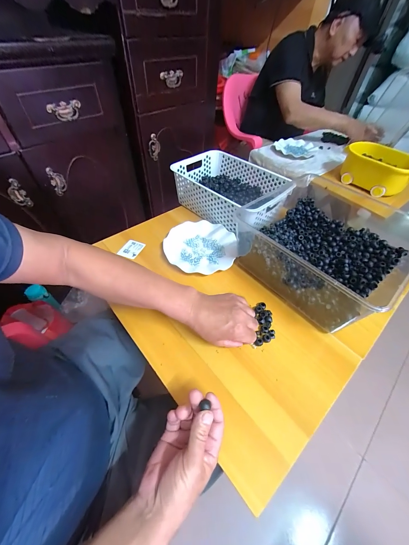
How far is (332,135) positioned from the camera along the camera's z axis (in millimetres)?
1111

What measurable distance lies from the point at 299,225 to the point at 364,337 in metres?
0.297

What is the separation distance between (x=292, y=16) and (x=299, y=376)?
5.857ft

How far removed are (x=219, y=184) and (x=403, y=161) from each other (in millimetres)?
635

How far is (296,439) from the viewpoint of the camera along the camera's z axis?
0.324 metres

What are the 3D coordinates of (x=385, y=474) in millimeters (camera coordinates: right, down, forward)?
(836, 929, 1017)

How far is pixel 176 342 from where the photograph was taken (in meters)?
0.414

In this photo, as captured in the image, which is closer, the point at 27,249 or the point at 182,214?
the point at 27,249

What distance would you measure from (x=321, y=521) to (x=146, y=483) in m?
0.665

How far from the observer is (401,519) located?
888 millimetres

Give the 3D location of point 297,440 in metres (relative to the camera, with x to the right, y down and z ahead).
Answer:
(0.135, 0.246, 0.322)

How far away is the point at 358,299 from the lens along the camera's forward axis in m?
0.324

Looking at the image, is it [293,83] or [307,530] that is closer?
[307,530]

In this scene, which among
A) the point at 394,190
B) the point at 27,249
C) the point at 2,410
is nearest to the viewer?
the point at 2,410

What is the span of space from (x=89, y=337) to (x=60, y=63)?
0.663 metres

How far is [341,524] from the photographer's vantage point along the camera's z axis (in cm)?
99.0

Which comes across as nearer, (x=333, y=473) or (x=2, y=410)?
(x=2, y=410)

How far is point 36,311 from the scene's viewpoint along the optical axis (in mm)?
772

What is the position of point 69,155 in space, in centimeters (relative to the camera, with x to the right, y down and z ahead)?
(-41.8, -36.2, 68.3)

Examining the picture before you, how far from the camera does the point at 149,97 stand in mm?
690

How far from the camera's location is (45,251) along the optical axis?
1.009 ft

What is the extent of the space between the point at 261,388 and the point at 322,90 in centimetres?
150.0

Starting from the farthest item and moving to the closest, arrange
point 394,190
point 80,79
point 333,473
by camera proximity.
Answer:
point 394,190
point 333,473
point 80,79
